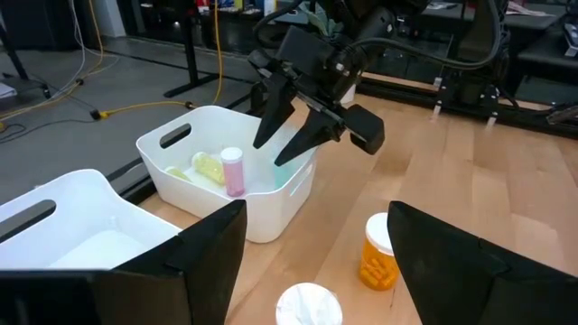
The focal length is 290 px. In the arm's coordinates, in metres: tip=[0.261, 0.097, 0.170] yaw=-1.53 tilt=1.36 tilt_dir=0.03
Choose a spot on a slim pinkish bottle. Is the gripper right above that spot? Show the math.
Slim pinkish bottle: at (231, 154)
Where the gripper would land: below the image
Offset right in the image ≈ -0.076 m
Offset up in the image ≈ 0.219 m
Image right, in the arm's axes = (cos(yaw), sin(yaw)) = (cos(-1.53), sin(-1.53)) = (0.041, -0.999)
Image up, in the arm's axes = (-sin(yaw), cos(yaw)) = (0.999, 0.041)
Move = offset right × image right + offset up × image up = -0.076 × (0.041, -0.999) + 0.219 × (0.999, 0.041) = (0.216, 0.085) m
Target = tip + move = (0.261, 0.097) + (0.216, 0.085) = (0.477, 0.182) m
Distance to move = √(0.216² + 0.085²) = 0.232 m
Lined up (within 0.02 m)? 0.232 ≥ 0.02, so no
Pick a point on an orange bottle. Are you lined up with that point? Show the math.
Orange bottle: at (377, 266)
Where the gripper would land: below the image
Offset right in the image ≈ 0.077 m
Offset up in the image ≈ 0.093 m
Image right, in the arm's axes = (cos(yaw), sin(yaw)) = (cos(-1.53), sin(-1.53)) = (0.041, -0.999)
Image up, in the arm's axes = (-sin(yaw), cos(yaw)) = (0.999, 0.041)
Move = offset right × image right + offset up × image up = 0.077 × (0.041, -0.999) + 0.093 × (0.999, 0.041) = (0.096, -0.073) m
Target = tip + move = (0.261, 0.097) + (0.096, -0.073) = (0.357, 0.024) m
Distance to move = √(0.096² + (-0.073)²) = 0.121 m
Lined up (within 0.02 m)? 0.121 ≥ 0.02, so no
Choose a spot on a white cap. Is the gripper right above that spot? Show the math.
White cap: at (376, 227)
Where the gripper would land: below the image
Offset right in the image ≈ 0.072 m
Offset up in the image ≈ 0.109 m
Image right, in the arm's axes = (cos(yaw), sin(yaw)) = (cos(-1.53), sin(-1.53)) = (0.041, -0.999)
Image up, in the arm's axes = (-sin(yaw), cos(yaw)) = (0.999, 0.041)
Move = offset right × image right + offset up × image up = 0.072 × (0.041, -0.999) + 0.109 × (0.999, 0.041) = (0.112, -0.067) m
Target = tip + move = (0.261, 0.097) + (0.112, -0.067) = (0.373, 0.030) m
Distance to move = √(0.112² + (-0.067)²) = 0.131 m
Lined up (within 0.02 m)? 0.131 ≥ 0.02, so no
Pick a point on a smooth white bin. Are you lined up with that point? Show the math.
Smooth white bin: at (223, 127)
Where the gripper would land: below the image
Offset right in the image ≈ -0.105 m
Offset up in the image ≈ 0.314 m
Image right, in the arm's axes = (cos(yaw), sin(yaw)) = (cos(-1.53), sin(-1.53)) = (0.041, -0.999)
Image up, in the arm's axes = (-sin(yaw), cos(yaw)) = (0.999, 0.041)
Move = offset right × image right + offset up × image up = -0.105 × (0.041, -0.999) + 0.314 × (0.999, 0.041) = (0.309, 0.118) m
Target = tip + move = (0.261, 0.097) + (0.309, 0.118) = (0.570, 0.215) m
Distance to move = √(0.309² + 0.118²) = 0.331 m
Lined up (within 0.02 m)? 0.331 ≥ 0.02, so no
